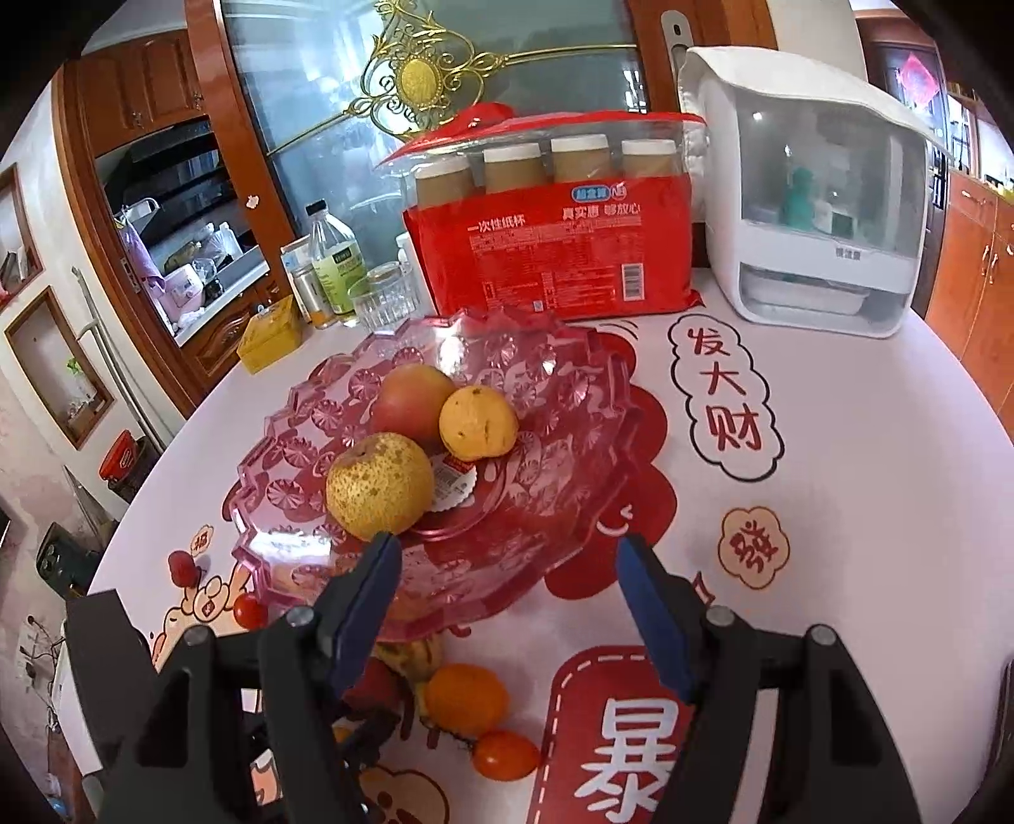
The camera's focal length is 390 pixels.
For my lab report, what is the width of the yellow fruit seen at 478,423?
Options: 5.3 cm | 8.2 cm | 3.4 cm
5.3 cm

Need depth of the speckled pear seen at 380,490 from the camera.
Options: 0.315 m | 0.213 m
0.213 m

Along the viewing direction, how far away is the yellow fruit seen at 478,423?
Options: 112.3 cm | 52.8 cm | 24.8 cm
24.8 cm

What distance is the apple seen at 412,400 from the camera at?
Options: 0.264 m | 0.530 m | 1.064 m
0.264 m

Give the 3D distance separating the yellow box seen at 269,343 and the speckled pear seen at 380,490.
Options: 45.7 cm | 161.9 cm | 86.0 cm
45.7 cm

